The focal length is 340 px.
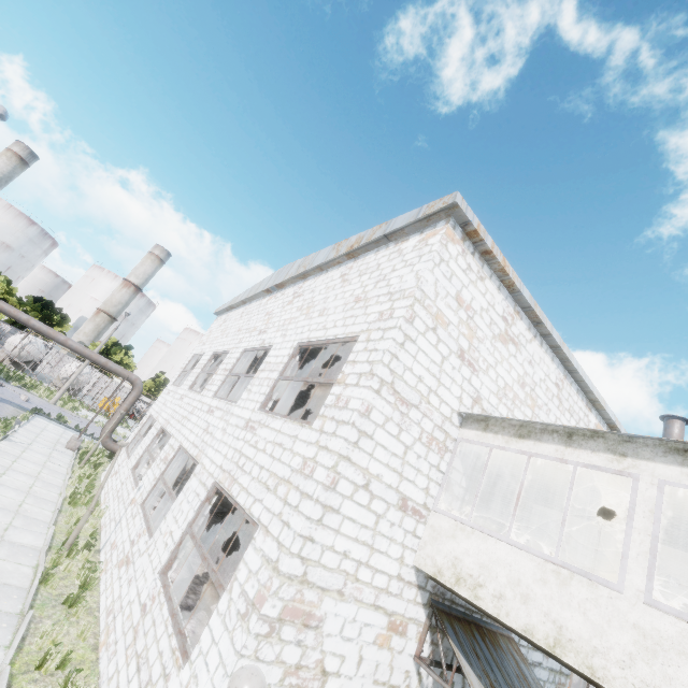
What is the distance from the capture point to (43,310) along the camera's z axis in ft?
171

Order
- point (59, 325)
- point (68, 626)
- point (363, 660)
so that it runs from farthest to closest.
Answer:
point (59, 325)
point (68, 626)
point (363, 660)

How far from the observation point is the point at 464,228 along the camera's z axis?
25.0ft

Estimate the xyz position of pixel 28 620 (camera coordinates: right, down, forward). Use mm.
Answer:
(-6270, 5501, 6836)

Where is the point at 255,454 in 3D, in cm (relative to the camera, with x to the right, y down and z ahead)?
(-193, 240, 748)

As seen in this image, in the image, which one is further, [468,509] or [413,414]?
[468,509]

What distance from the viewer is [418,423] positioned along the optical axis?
6598 millimetres

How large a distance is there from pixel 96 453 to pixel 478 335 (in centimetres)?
2439

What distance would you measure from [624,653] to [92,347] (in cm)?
7081

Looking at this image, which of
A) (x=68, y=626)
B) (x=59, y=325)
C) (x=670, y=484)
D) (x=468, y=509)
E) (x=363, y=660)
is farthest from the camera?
(x=59, y=325)

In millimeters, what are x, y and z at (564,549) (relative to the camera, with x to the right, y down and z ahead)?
(6226, 5802, 9695)

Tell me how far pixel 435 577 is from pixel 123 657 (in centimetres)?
603

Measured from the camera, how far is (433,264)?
23.2ft

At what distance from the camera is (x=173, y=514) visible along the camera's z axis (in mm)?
8688

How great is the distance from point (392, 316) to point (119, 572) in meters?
9.63

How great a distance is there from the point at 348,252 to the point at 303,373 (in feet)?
49.1

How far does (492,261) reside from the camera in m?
8.05

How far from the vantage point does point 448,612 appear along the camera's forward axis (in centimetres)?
662

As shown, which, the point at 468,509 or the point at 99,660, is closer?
the point at 99,660

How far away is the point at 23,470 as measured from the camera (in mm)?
13977

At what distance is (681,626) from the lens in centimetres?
378

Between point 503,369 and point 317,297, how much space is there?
5.63m
